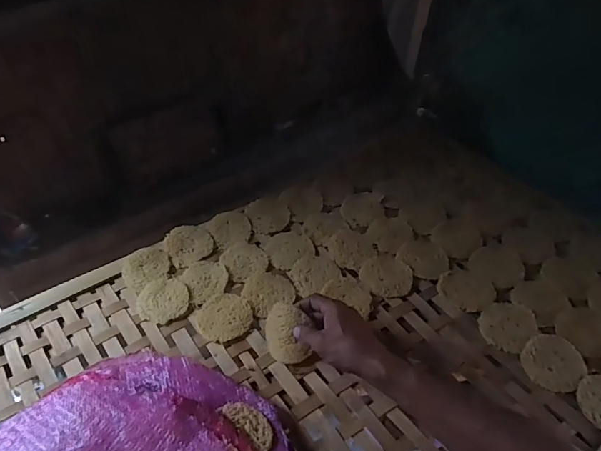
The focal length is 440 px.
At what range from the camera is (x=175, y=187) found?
0.967 metres

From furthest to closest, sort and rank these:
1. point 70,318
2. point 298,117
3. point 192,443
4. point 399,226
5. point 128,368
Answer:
point 298,117 → point 399,226 → point 70,318 → point 128,368 → point 192,443

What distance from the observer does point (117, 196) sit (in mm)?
909

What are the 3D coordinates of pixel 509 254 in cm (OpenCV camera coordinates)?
(32.4, 5.0, 69.7)

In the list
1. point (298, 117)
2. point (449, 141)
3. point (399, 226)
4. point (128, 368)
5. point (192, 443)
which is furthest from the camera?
point (298, 117)

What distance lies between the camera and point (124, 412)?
0.476 metres

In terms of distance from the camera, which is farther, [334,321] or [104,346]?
[104,346]

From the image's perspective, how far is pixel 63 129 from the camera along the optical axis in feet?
2.732

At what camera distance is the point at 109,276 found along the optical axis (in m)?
0.664

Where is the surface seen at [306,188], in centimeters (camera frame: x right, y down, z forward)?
(0.8, -6.2, 80.0)

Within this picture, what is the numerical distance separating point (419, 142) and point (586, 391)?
562 mm

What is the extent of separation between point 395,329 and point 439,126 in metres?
0.470

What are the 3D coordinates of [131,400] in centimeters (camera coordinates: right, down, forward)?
(-20.1, 20.9, 48.9)

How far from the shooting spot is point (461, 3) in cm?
80.8

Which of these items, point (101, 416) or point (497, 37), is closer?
point (101, 416)

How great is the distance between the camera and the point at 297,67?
1.076 meters

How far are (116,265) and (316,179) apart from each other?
0.376 meters

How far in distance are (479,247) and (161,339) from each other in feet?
1.675

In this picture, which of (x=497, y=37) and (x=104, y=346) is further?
(x=497, y=37)

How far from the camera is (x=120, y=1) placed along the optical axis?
31.16 inches

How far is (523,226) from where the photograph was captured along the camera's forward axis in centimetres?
74.2

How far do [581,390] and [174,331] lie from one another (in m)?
0.534

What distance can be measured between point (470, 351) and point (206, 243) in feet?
1.404
